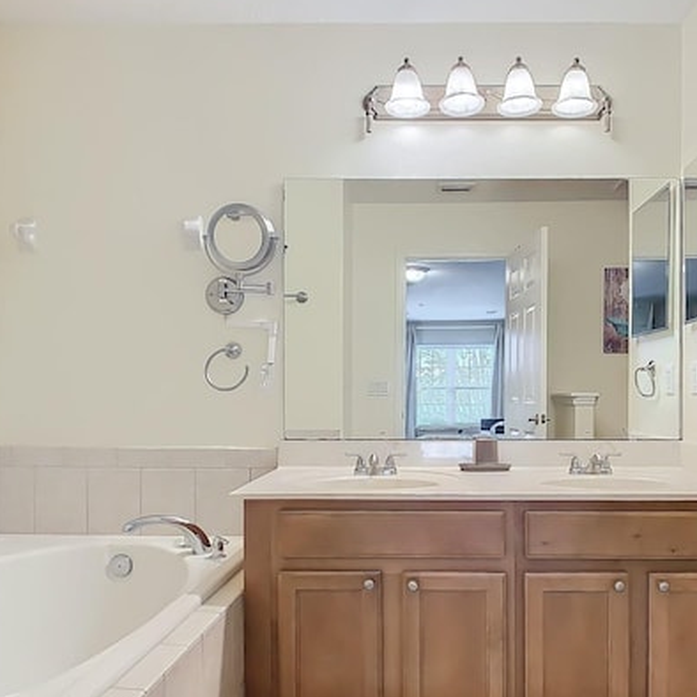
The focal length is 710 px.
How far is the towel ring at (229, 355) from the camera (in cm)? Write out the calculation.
Endpoints: (227, 342), (227, 392)
Actual span ≈ 18.1 cm
Apparent span = 392 - 342 = 50 px
Depth = focal length · actual span / apparent span = 710 · 18.1 / 50 = 257.0 cm
